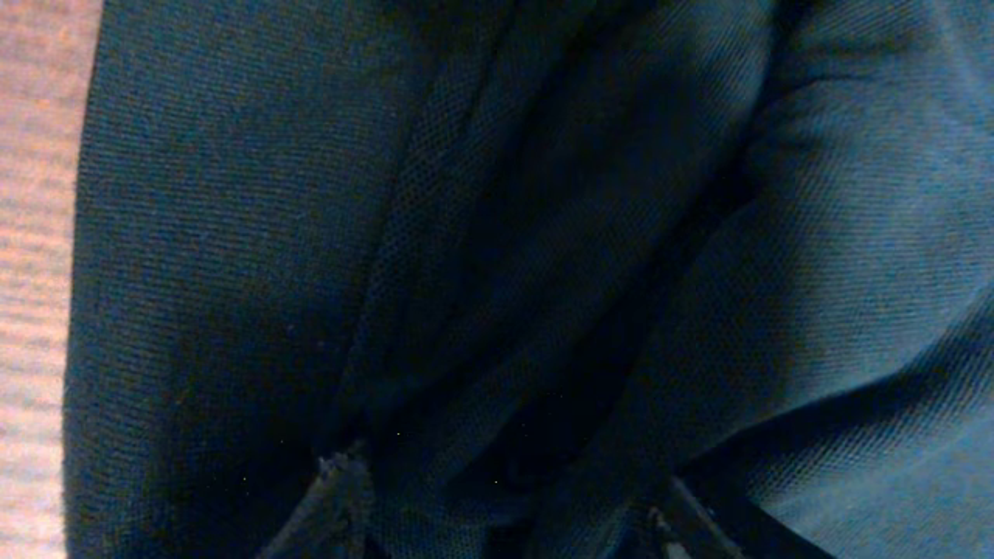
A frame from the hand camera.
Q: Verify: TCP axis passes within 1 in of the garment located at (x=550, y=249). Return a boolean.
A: False
